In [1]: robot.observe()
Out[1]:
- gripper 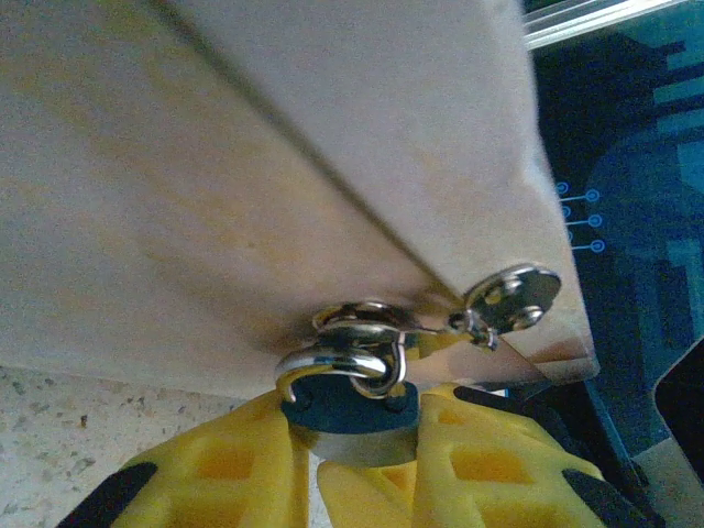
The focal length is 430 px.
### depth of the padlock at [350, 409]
77 mm

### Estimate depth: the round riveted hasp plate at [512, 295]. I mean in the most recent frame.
64 mm

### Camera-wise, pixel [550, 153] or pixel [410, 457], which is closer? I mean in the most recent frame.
pixel [410, 457]

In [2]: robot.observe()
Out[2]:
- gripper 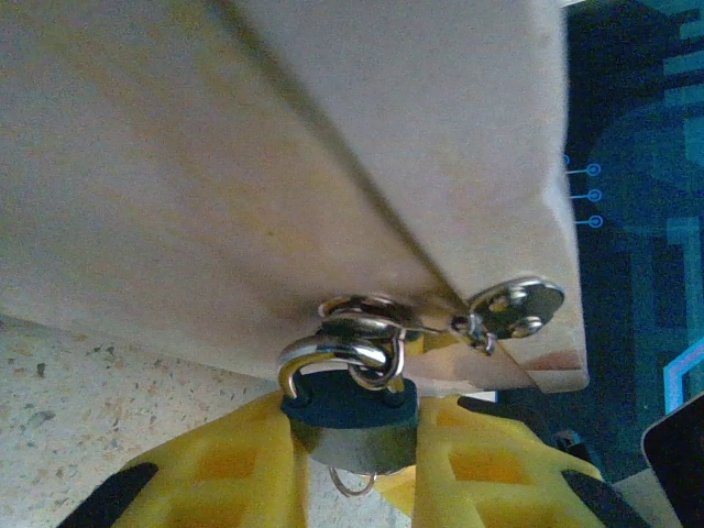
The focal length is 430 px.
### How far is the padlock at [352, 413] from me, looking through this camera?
76 mm

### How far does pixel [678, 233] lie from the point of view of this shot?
546 mm

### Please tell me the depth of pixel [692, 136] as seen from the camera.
545 mm

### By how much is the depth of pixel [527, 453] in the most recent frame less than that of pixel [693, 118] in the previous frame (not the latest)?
497 mm

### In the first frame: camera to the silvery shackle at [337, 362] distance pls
67 mm

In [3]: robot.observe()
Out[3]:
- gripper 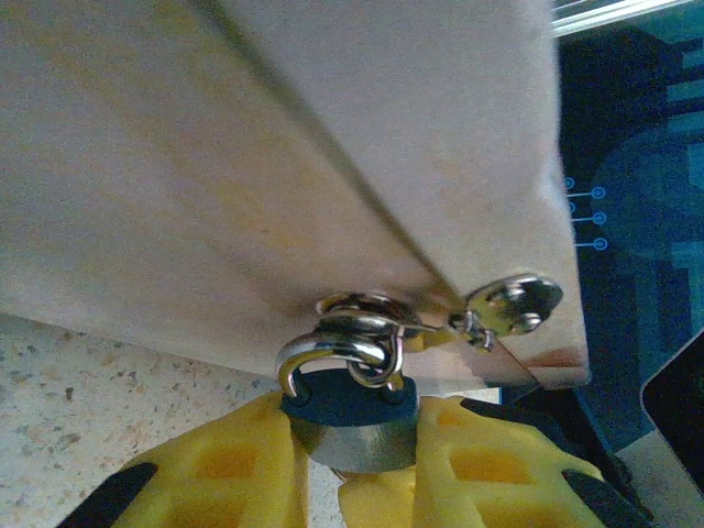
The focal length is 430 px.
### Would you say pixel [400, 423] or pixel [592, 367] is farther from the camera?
pixel [592, 367]

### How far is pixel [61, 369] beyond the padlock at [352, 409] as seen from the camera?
34 mm

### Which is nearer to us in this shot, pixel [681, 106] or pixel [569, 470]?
pixel [569, 470]

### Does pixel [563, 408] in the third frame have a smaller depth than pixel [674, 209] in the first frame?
yes

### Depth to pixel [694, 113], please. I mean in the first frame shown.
562 mm

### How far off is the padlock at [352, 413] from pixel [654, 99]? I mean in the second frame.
684 mm

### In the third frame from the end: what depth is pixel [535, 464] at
64 mm

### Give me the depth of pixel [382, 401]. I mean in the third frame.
77 mm

